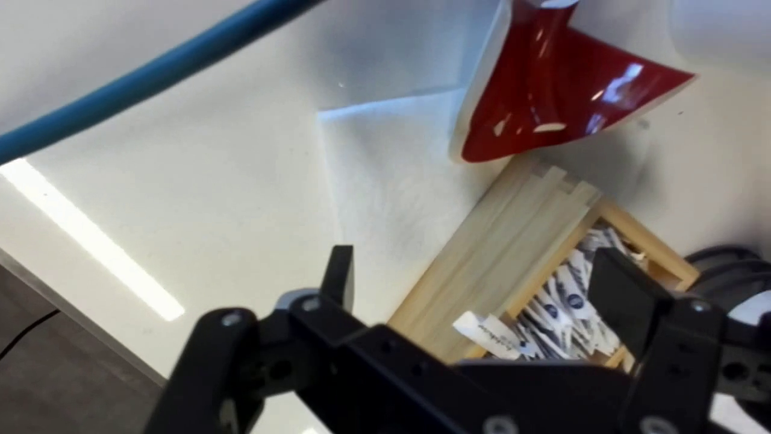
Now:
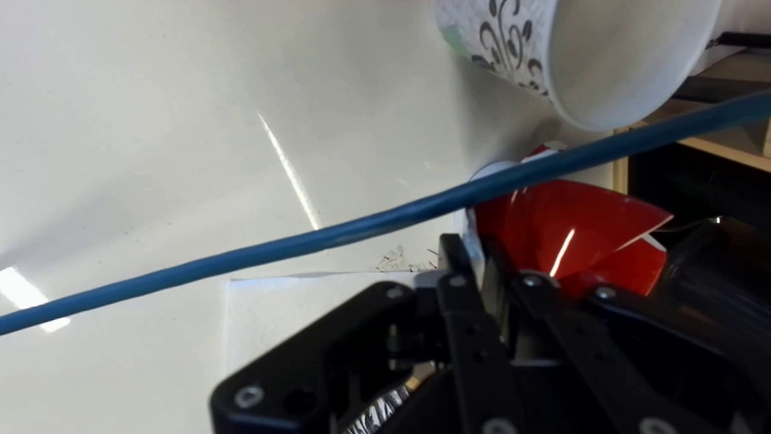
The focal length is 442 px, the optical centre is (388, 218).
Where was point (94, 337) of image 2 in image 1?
[209, 175]
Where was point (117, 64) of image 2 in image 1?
out of view
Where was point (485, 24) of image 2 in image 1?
out of view
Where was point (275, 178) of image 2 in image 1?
out of view
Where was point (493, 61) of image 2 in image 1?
out of view
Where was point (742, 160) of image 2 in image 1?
out of view
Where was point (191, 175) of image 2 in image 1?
out of view
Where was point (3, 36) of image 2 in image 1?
out of view
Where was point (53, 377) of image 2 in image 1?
[164, 235]
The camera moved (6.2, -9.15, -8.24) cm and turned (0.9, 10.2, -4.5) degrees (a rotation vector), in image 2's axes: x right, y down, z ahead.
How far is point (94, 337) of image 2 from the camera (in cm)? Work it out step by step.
Same point in image 1: (209, 175)
Lens distortion: small
Without the rotation = (209, 175) rotated by (-0.9, -10.2, 4.5) degrees = (114, 160)
Disparity in y = 160 - 337 = -177 px
Pixels from centre = 160 - 218 = -58 px
Depth = (focal length × move down - pixels from centre × move ahead) / disparity = (442 × (-9.15) - (-58) × (-8.24)) / (-177) = (-4044.3 - 477.92) / (-177) = -4522.22 / (-177) = 25.5 cm
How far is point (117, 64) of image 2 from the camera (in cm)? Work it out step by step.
Same point in image 1: out of view, so can't triangulate
Estimated depth ≈ 20.1 cm
